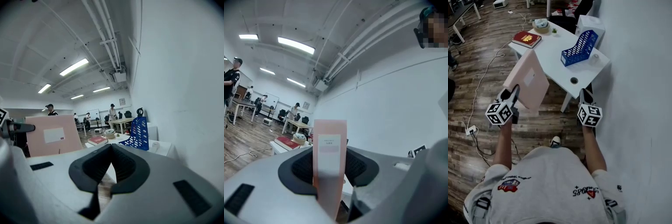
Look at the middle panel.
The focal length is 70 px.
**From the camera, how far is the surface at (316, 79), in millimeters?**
about 3141mm

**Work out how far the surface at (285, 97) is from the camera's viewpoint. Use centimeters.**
about 444.4cm

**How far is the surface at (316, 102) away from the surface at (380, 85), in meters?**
about 5.644m

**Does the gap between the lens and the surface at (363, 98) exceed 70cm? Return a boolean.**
true

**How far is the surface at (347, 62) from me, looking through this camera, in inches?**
about 60.9in

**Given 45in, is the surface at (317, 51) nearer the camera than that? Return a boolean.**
false

